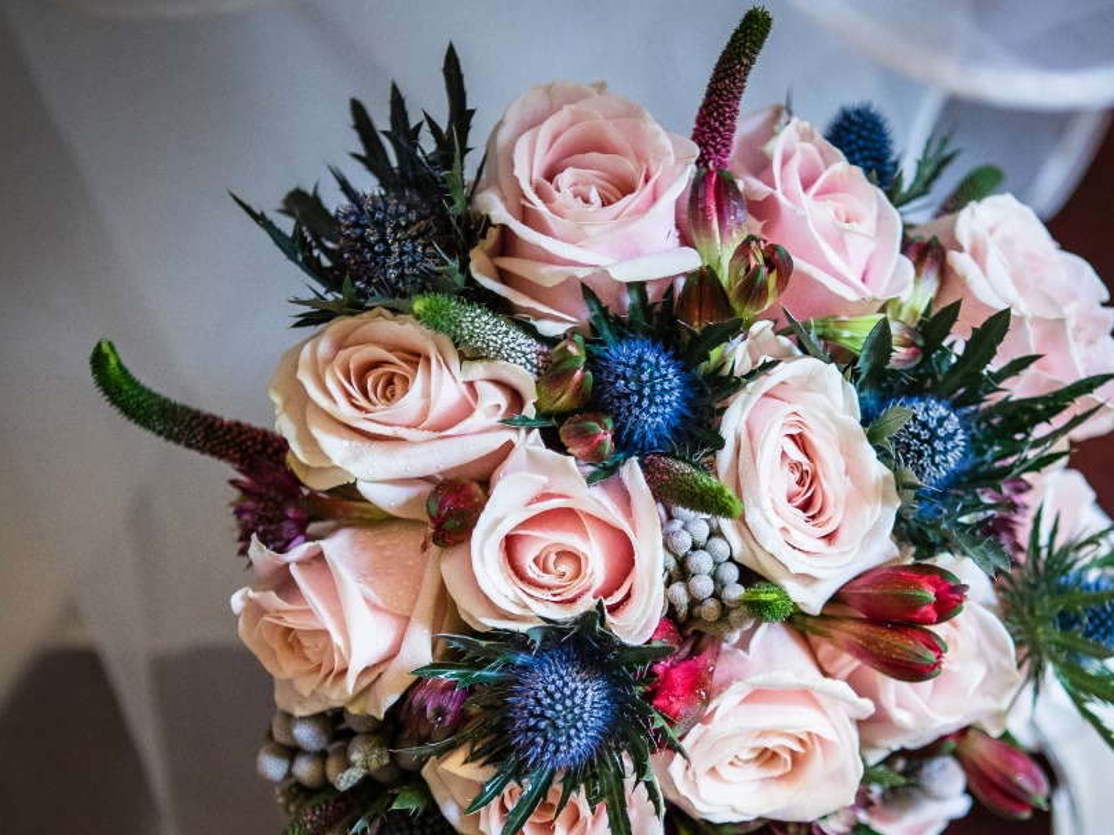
How wide is the pink rose near column 393, row 409 from the gripper's point of view? Round it.
5 centimetres
Taking depth into account, what's the distance between the sea holly thistle near column 389, row 212 and the pink rose near column 393, row 409? Round it.
6 centimetres
